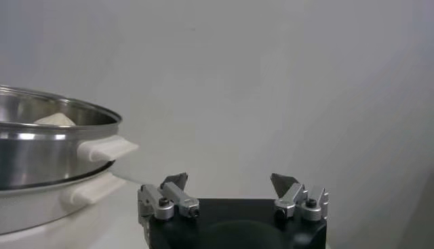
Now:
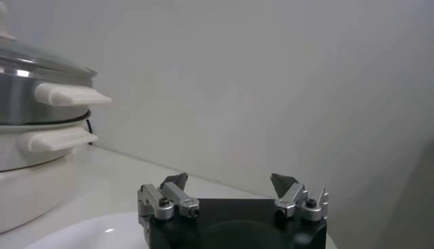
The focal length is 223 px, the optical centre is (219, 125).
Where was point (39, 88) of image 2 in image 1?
[80, 148]
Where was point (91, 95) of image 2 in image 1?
[122, 146]
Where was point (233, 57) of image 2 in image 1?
[244, 90]
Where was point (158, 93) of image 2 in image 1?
[171, 123]
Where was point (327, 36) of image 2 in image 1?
[333, 70]
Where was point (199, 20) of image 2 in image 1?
[210, 55]
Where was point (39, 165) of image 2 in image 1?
[75, 213]
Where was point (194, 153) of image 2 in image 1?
[207, 180]
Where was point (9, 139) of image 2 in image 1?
[54, 194]
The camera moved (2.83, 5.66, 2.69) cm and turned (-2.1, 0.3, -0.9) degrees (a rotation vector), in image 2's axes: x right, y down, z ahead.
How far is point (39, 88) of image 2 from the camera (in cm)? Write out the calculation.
Match in image 1: (80, 148)
Lens distortion: small
With the camera's turn undone = (80, 148) rotated by (2.1, -0.3, 0.9) degrees = (79, 138)
Shift in y = 138 - 88 = 50 px
Pixels from centre = 138 - 125 = 13 px
Depth = (focal length * move down - pixels from centre * move ahead) / shift = (223 * 5.66 - 13 * 2.69) / 50 = (1262.18 - 34.97) / 50 = 1227.21 / 50 = 24.5 cm
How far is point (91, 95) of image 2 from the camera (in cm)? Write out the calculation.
Match in image 1: (122, 146)
Lens distortion: small
With the camera's turn undone = (122, 146) rotated by (2.1, -0.3, 0.9) degrees = (121, 136)
Shift in y = 136 - 95 = 41 px
Pixels from centre = 136 - 125 = 11 px
Depth = (focal length * move down - pixels from centre * move ahead) / shift = (223 * 5.66 - 11 * 2.69) / 41 = (1262.18 - 29.59) / 41 = 1232.59 / 41 = 30.1 cm
